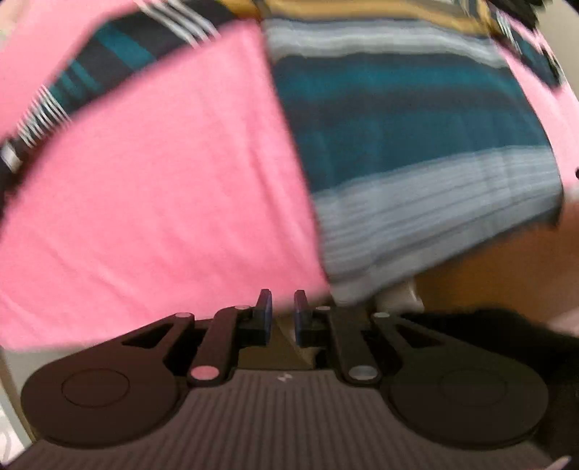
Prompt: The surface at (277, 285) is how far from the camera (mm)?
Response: 229 mm

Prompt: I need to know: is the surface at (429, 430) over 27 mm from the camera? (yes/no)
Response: yes

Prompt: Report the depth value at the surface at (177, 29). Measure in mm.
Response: 239 mm

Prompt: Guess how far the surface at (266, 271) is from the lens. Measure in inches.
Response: 9.0 in

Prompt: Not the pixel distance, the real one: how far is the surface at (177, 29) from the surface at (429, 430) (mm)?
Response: 393 mm

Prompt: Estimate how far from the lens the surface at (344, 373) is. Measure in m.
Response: 0.060 m

